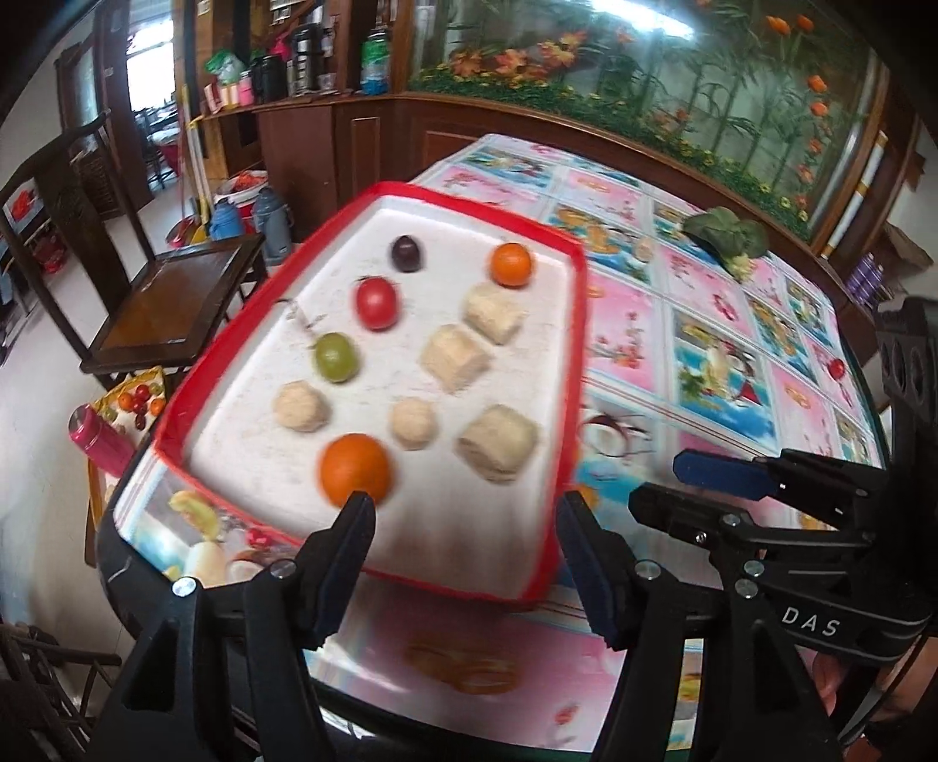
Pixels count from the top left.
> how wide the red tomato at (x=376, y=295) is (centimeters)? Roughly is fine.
3 cm or so.
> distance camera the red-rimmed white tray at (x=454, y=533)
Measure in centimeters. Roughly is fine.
16 cm or so.
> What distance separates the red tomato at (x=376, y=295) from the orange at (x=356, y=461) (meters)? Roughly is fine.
Close to 0.11 m.
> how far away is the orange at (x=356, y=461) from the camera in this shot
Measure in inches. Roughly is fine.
Estimated at 6 in.
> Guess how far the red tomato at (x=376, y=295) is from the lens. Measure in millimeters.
It's 204 mm away.
